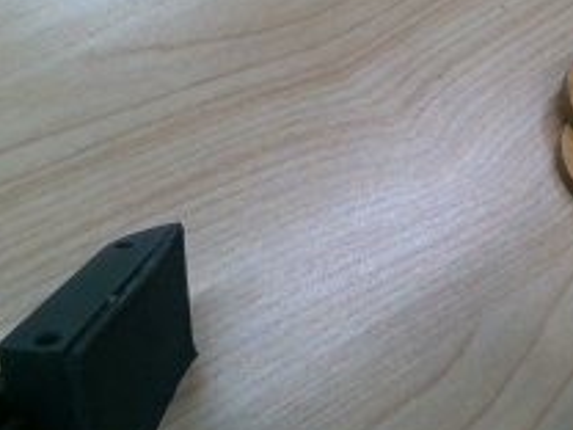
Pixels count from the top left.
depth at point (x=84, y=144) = 12.9 cm
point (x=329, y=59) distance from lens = 13.9 cm
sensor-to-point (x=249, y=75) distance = 13.7 cm
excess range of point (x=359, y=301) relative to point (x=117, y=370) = 4.3 cm
